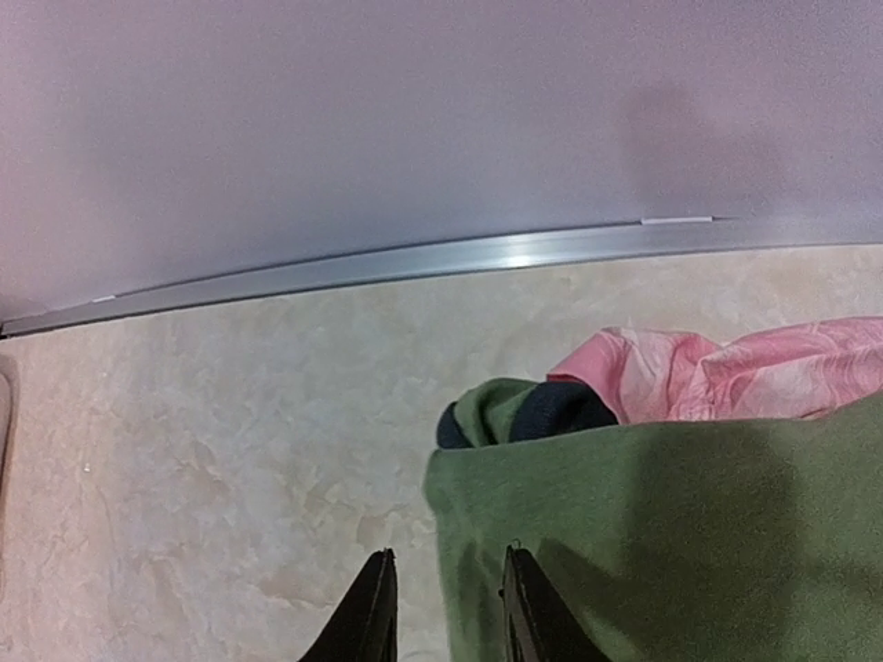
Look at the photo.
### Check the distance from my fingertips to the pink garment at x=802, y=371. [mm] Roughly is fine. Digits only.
139

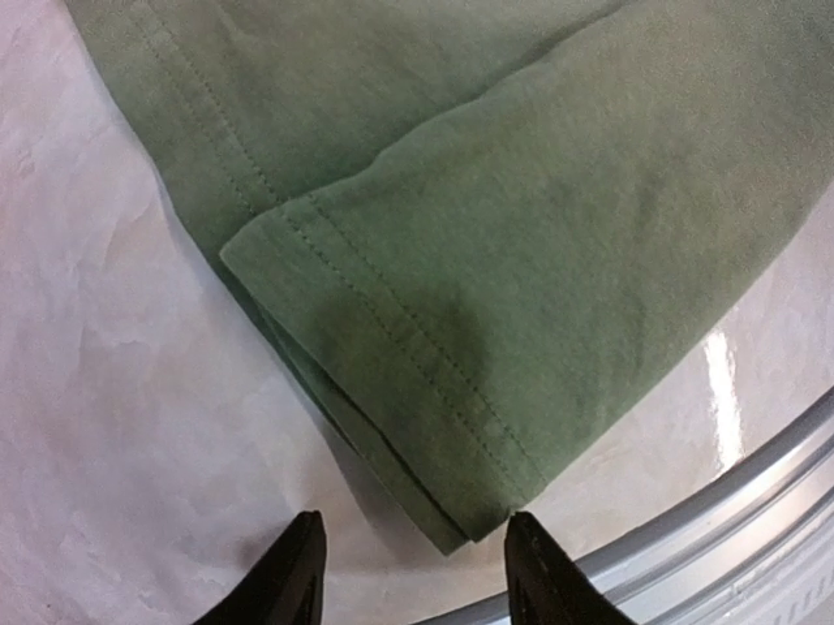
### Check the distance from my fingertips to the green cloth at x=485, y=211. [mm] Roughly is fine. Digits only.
77

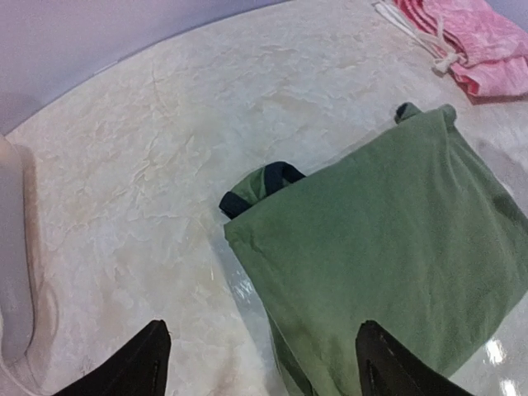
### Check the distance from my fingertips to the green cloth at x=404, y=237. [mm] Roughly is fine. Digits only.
179

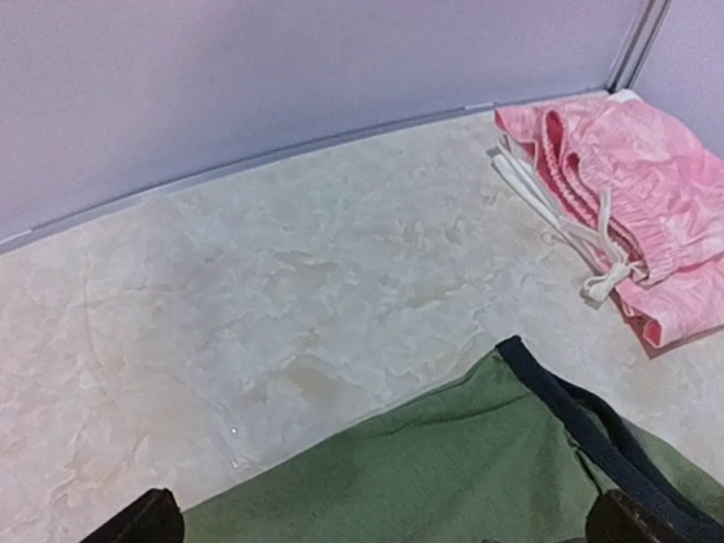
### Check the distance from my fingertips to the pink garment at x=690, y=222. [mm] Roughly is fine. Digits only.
406

